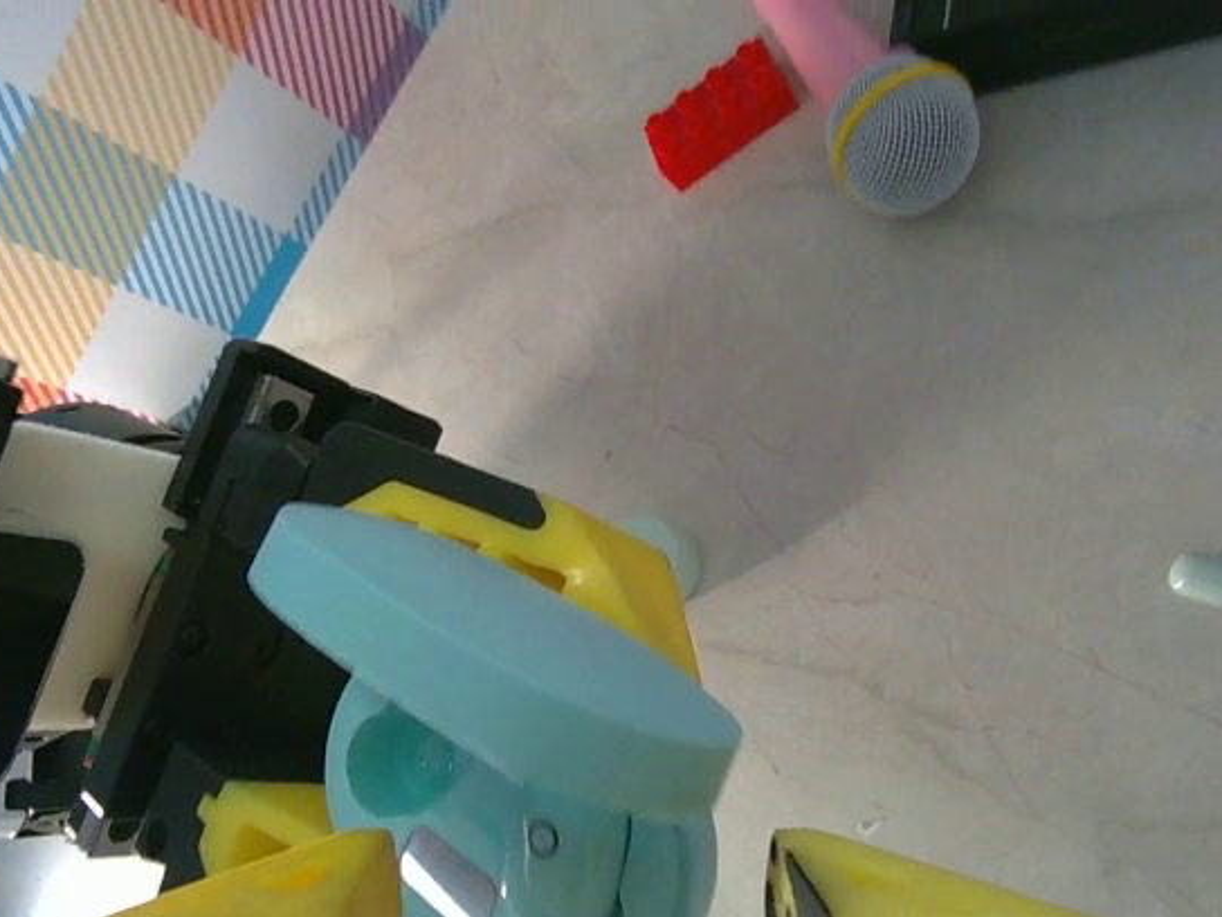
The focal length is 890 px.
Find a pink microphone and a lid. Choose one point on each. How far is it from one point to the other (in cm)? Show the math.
Pink microphone: pixel (904, 124), depth ≈ 30.5 cm
Lid: pixel (520, 675), depth ≈ 7.6 cm
Gap in the image plane ≈ 19.8 cm
Depth gap = 30.5 − 7.6 = 22.9 cm
Distance = √(gap in the image plane² + depth gap²) = √(19.8² + 22.9²) = 30.3 cm
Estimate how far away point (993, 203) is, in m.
0.326
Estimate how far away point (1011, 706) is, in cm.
28.9
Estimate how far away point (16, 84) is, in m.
0.509
